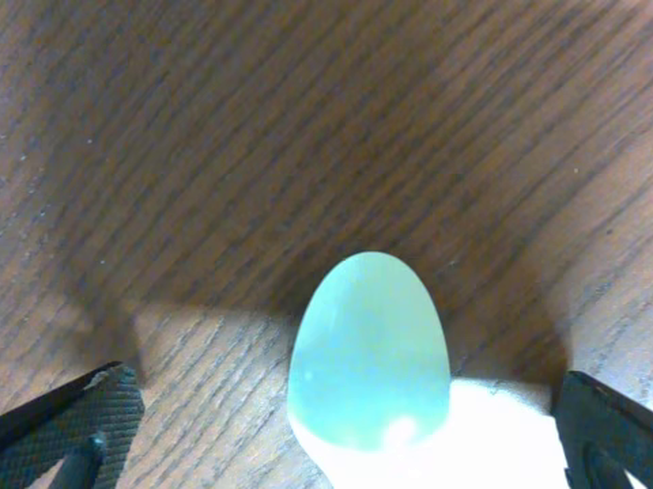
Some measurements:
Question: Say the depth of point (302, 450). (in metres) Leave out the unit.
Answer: 0.10

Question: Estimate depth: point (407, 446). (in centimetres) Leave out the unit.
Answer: 9

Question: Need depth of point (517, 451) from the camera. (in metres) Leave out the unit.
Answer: 0.10

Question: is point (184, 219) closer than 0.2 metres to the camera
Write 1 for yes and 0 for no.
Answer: 1

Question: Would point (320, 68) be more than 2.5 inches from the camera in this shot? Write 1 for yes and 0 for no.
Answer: 1

